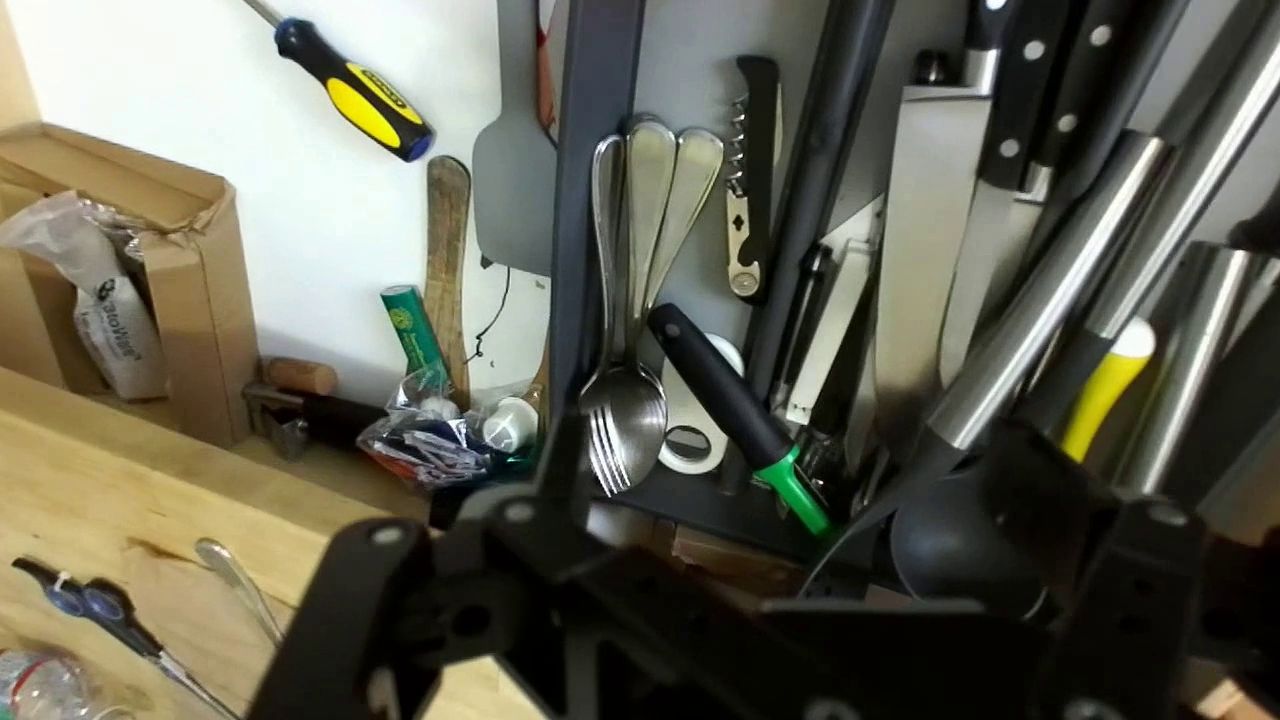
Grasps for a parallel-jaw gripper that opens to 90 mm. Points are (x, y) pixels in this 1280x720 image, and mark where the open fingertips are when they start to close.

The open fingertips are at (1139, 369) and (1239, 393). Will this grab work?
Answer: No

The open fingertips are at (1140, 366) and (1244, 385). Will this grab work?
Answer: No

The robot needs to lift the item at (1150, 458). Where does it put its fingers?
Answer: [[1107, 430], [1202, 454]]

